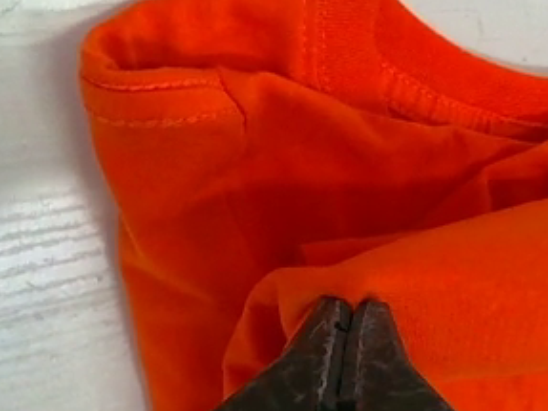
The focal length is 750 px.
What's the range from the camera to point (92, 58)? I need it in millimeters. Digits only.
174
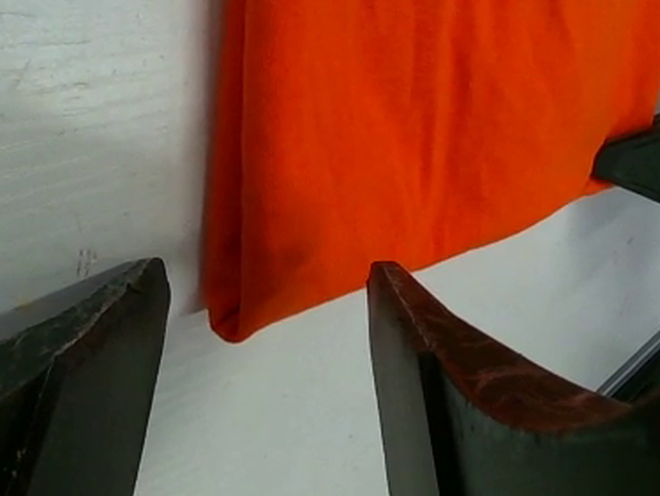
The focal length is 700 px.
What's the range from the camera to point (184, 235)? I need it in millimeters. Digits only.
156
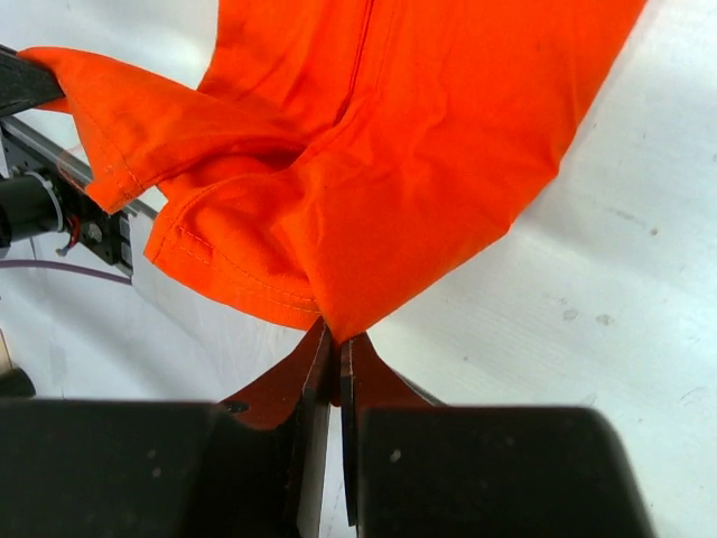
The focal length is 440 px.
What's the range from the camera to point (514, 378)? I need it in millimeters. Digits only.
253
